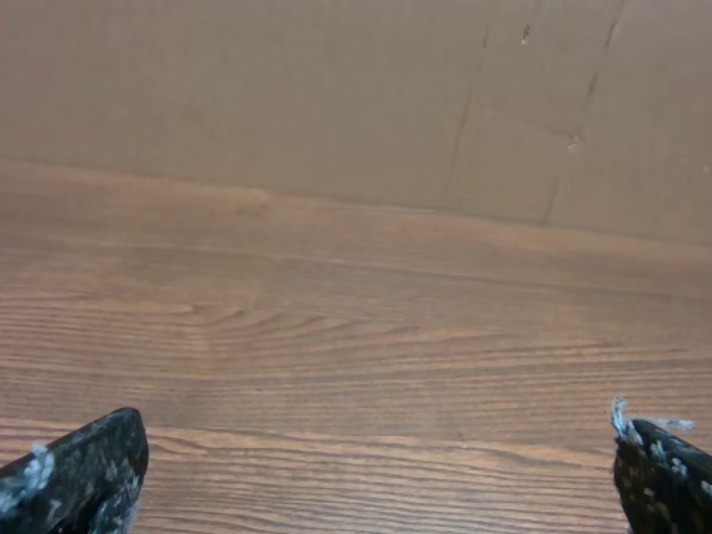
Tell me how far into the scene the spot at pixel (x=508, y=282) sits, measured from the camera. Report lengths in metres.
0.491 m
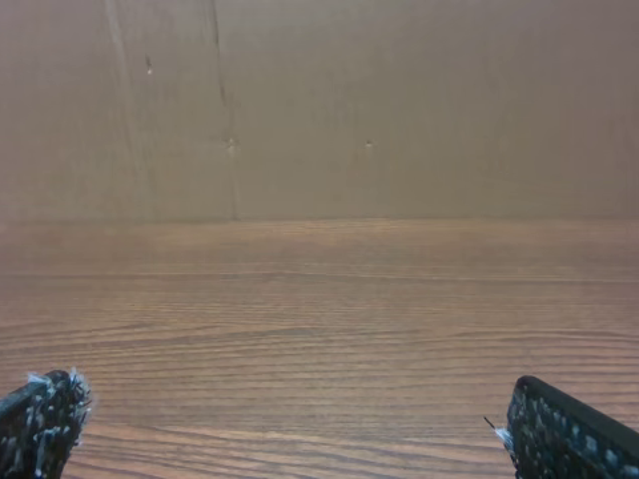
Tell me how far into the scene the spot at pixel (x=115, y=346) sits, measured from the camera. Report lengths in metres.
0.390 m
